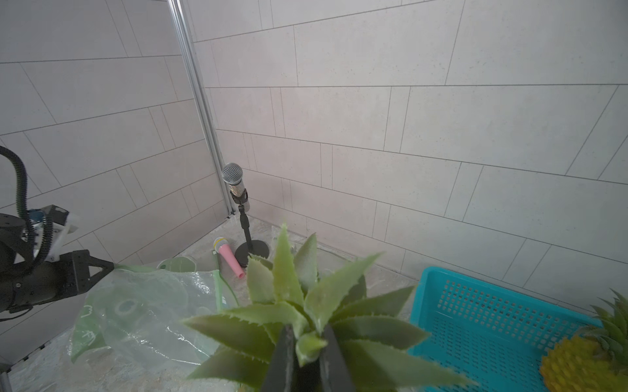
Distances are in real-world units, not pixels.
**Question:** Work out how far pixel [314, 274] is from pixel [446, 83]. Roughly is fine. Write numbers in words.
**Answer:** Eighteen inches

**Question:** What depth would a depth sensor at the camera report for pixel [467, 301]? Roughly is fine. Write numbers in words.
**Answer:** Twenty inches

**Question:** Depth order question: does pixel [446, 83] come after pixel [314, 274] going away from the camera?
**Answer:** Yes

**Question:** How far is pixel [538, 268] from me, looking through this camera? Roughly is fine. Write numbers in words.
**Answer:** Eighteen inches

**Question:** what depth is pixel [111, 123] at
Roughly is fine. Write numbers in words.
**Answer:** Twenty-four inches

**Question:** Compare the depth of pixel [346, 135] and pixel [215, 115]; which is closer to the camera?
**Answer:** Pixel [346, 135]

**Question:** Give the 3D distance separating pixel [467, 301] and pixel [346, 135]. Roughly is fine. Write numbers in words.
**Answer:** Eighteen inches

